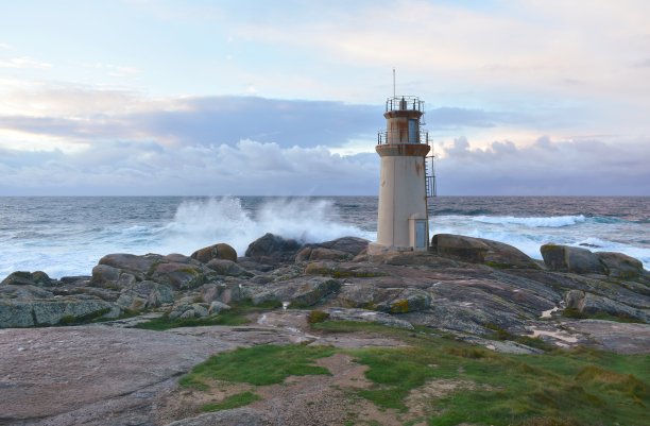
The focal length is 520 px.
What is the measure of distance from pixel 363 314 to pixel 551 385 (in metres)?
8.28

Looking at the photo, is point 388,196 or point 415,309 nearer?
point 415,309

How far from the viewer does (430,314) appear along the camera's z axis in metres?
19.0

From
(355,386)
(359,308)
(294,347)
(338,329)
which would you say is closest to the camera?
(355,386)

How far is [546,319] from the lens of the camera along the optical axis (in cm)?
2053

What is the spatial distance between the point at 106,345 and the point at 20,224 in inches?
3079

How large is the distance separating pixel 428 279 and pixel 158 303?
11761 mm

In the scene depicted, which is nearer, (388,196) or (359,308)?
(359,308)

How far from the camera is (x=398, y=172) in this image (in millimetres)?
30359

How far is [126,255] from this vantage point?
34.2 metres

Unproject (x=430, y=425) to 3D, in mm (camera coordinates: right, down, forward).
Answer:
(1746, 3510, 8656)

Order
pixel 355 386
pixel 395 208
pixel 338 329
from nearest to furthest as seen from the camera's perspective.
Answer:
pixel 355 386, pixel 338 329, pixel 395 208

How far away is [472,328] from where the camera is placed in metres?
18.1

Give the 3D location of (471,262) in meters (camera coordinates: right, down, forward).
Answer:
(8.35, 2.85, 29.94)

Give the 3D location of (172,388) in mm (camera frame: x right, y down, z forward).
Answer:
(-3075, 3536, 10570)

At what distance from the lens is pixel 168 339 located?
47.1ft

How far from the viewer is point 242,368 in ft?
38.9

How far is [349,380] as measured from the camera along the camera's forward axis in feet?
35.3

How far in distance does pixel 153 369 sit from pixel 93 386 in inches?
53.4

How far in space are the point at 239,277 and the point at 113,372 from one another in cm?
2008

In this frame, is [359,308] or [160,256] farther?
[160,256]

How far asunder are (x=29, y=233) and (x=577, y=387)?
2788 inches

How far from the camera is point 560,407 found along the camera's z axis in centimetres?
973
